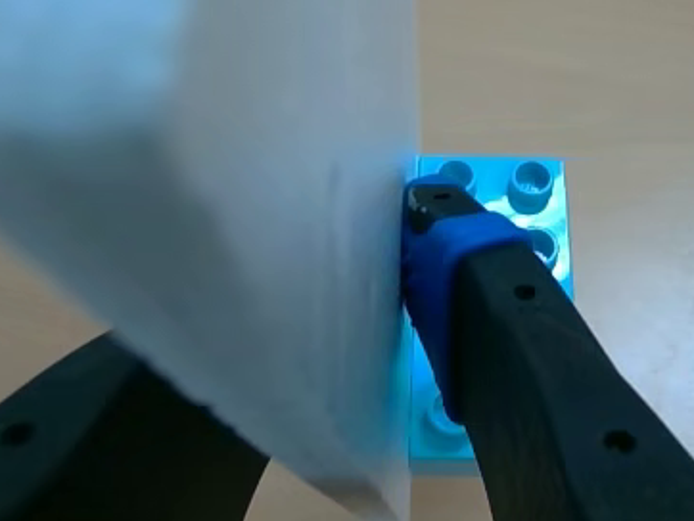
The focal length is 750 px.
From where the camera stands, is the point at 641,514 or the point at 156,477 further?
the point at 156,477

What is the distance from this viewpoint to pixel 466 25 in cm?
32.2

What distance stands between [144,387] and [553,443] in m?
0.043

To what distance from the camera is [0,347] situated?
0.270 meters

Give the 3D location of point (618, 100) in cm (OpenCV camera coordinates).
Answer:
(11.0, -6.5, 28.9)

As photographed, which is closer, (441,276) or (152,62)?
(152,62)

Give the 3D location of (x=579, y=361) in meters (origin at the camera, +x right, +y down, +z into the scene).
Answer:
(0.024, 0.010, 0.077)

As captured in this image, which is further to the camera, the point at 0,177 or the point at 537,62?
the point at 537,62

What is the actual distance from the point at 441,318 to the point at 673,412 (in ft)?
0.505

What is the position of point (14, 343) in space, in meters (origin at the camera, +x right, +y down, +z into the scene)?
(-0.109, 0.027, 0.270)

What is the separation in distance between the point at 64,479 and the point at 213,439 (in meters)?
0.030

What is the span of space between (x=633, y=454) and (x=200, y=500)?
0.053 m

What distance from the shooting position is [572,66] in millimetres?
302

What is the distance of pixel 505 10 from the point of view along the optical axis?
0.325 m

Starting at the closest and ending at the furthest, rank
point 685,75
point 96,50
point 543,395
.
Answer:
point 96,50, point 543,395, point 685,75

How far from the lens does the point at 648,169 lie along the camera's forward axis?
0.270 metres

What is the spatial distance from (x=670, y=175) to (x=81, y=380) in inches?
9.53

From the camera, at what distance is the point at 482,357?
0.304 ft

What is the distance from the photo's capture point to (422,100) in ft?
0.996

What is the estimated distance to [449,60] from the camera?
0.313 m

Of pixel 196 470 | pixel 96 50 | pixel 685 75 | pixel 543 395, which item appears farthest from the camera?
pixel 685 75

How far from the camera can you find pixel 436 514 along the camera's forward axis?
0.727 ft

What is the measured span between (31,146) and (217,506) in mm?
67
